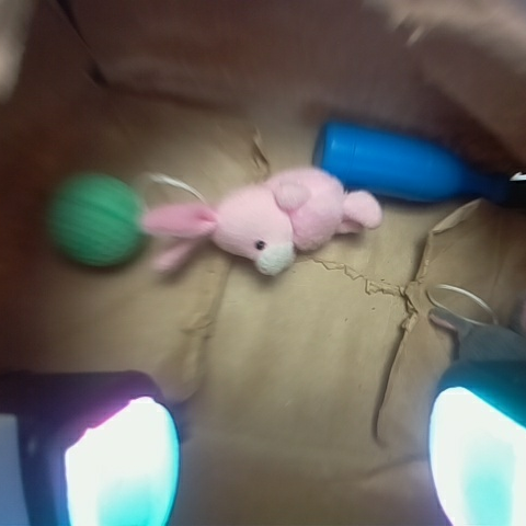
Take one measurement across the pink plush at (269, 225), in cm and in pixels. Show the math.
Actual size ≈ 12.1 cm
Endpoints: (158, 257), (373, 196)
Size in the image = sqrt((373 - 158)^2 + (257 - 196)^2) = 223 px
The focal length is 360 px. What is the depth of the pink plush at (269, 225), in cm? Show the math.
Distance = focal length * actual size / size in the image = 360 * 12.1 / 223 = 19.5 cm
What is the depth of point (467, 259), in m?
0.234
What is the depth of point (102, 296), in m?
0.208
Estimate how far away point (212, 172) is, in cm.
22.1
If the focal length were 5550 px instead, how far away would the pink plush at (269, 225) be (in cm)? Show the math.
Distance = focal length * actual size / size in the image = 5550 * 12.1 / 223 = 301.1 cm
